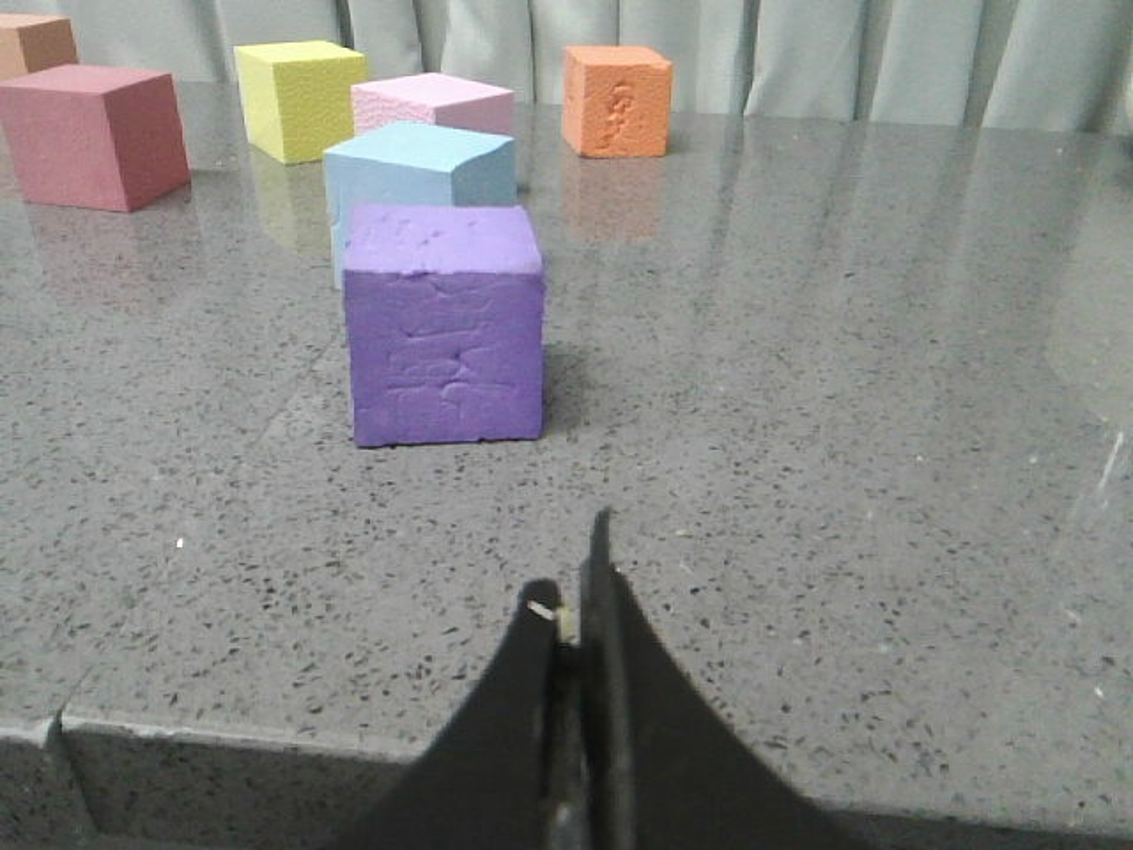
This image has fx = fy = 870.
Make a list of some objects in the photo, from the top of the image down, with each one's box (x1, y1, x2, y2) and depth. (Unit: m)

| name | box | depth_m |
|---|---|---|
| yellow cube | [235, 41, 368, 165] | 0.528 |
| orange cube | [563, 46, 673, 158] | 0.567 |
| pink cube | [0, 66, 189, 211] | 0.435 |
| pink cube | [352, 73, 513, 135] | 0.444 |
| light blue cube | [324, 122, 517, 285] | 0.337 |
| purple cube | [343, 205, 545, 446] | 0.253 |

